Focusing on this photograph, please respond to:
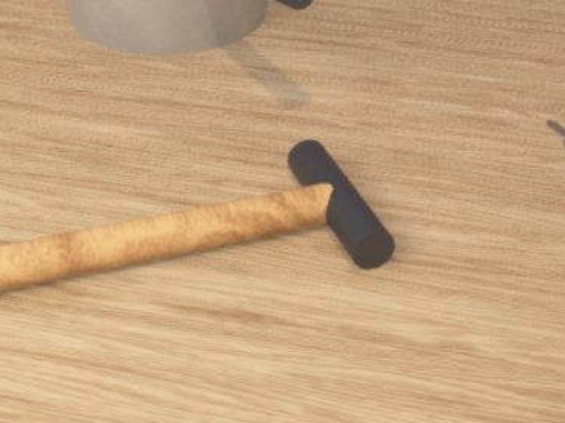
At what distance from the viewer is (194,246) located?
0.655 metres

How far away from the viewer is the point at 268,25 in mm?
931

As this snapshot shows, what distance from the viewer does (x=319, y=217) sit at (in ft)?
2.213

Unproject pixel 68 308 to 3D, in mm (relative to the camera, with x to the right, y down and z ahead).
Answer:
(-118, 54, 622)

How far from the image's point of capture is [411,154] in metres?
0.761

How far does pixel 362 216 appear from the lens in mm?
652

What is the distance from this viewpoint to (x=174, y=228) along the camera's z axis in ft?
2.123

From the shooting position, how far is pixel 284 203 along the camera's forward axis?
0.667 m

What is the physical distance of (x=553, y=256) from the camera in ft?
2.183

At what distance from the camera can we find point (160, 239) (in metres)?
0.644

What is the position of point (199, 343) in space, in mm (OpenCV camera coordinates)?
(-44, 70, 598)
